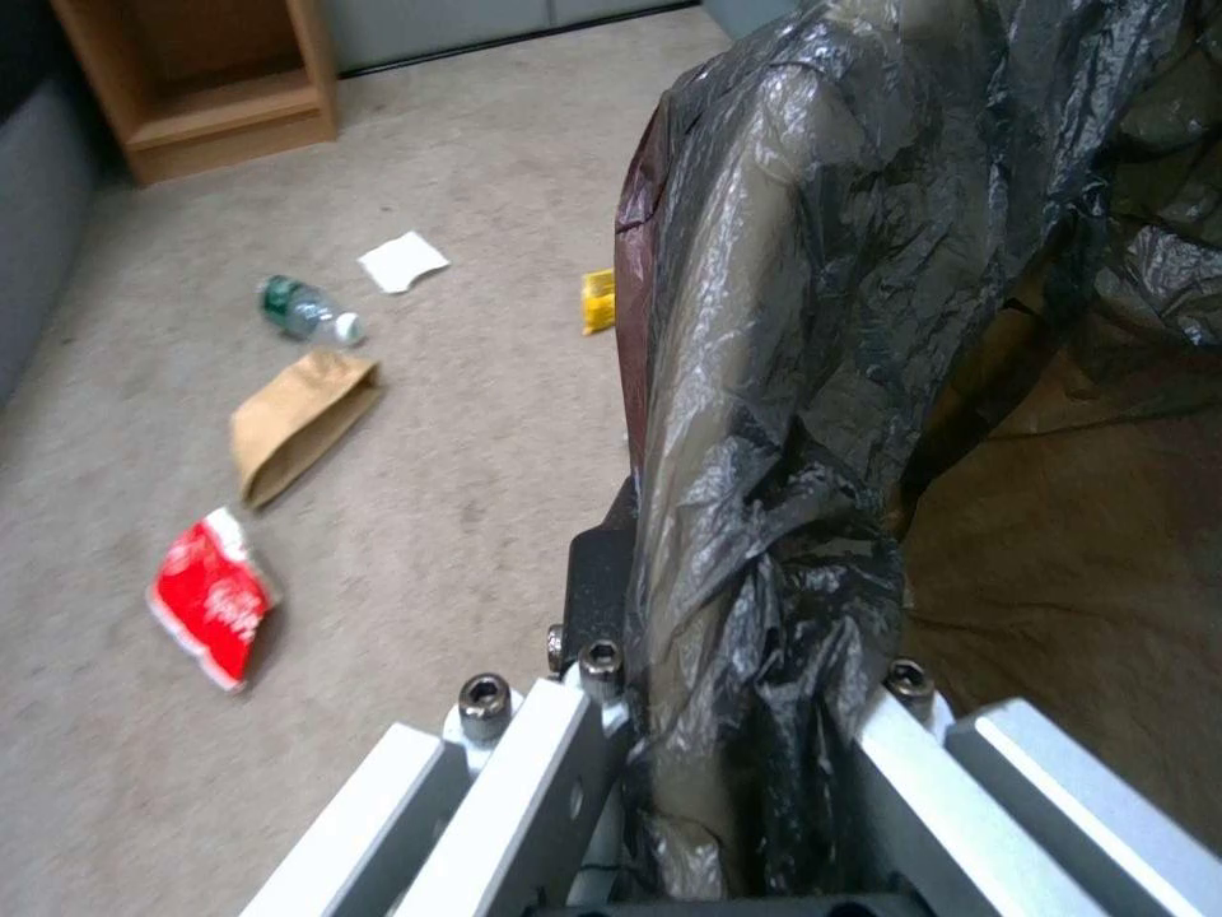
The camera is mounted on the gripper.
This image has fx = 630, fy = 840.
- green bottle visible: yes
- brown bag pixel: (301, 420)
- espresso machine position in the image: no espresso machine visible
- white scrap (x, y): (401, 263)
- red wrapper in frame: yes
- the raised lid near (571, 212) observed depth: raised lid not found
